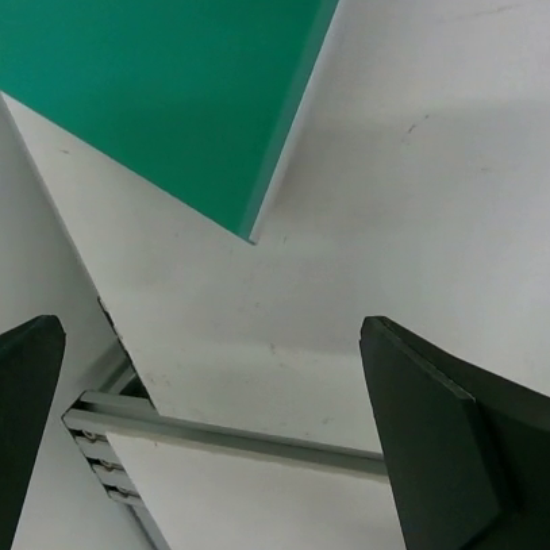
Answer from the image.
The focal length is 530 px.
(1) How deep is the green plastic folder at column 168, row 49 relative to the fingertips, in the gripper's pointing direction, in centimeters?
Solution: About 7.5 cm, forward only.
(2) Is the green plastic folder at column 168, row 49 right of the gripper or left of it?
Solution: The answer is left.
